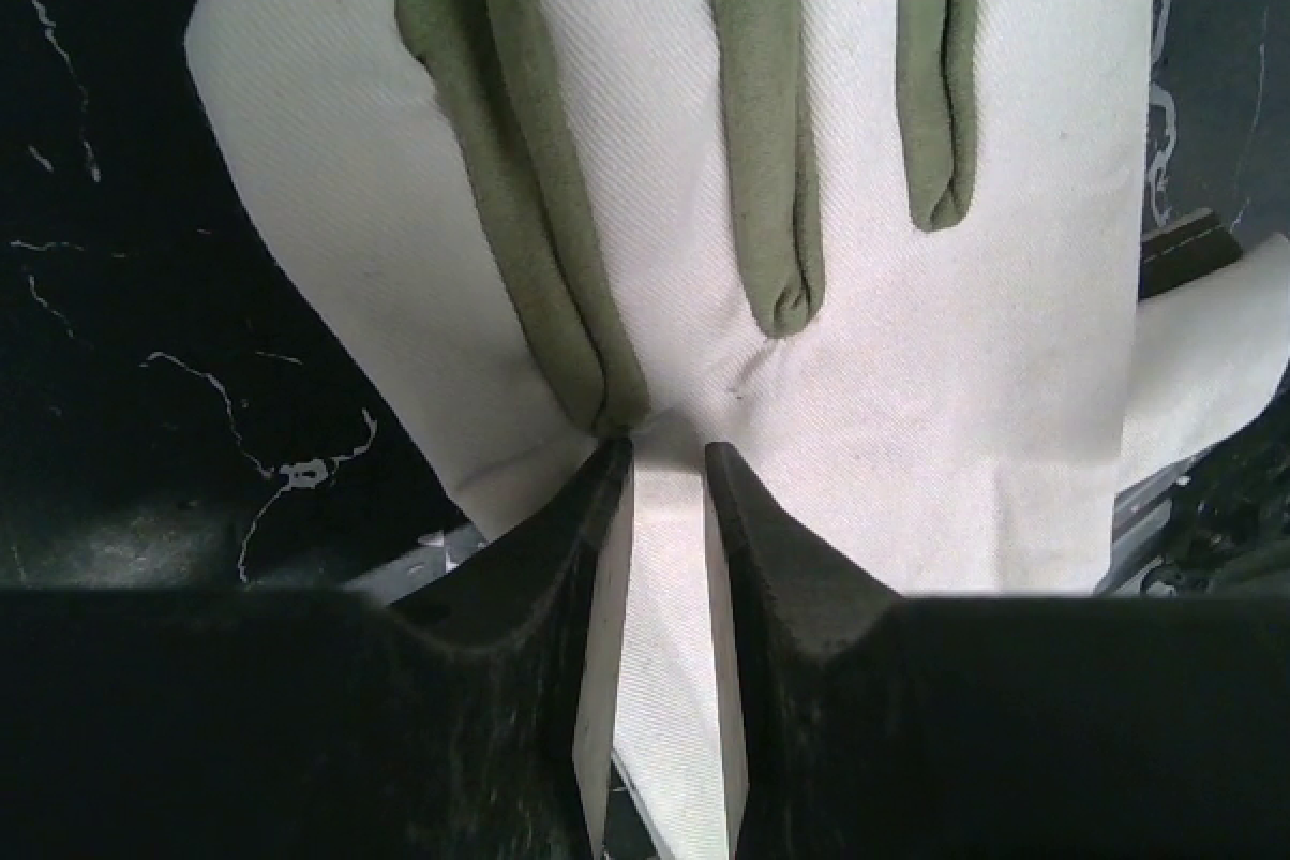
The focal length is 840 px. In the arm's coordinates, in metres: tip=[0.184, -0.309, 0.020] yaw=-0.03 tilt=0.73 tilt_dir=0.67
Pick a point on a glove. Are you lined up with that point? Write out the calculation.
Glove: at (759, 151)
Spot straight below the gripper: (665, 458)
Error right in the image: about 0.004 m
Error up in the image: about 0.056 m
Image right, in the arm's axes = (cos(yaw), sin(yaw)) = (cos(-0.03), sin(-0.03)) = (1.000, -0.030)
Image up, in the arm's axes = (-sin(yaw), cos(yaw)) = (0.030, 1.000)
Move = error right * image right + error up * image up = 0.004 * (1.000, -0.030) + 0.056 * (0.030, 1.000) = (0.006, 0.056) m
Target = tip + move = (0.184, -0.309) + (0.006, 0.056) = (0.190, -0.253) m
Length of the move = sqrt(0.006^2 + 0.056^2) = 0.056 m
Lined up (within 0.02 m)? 0.056 >= 0.02, so no
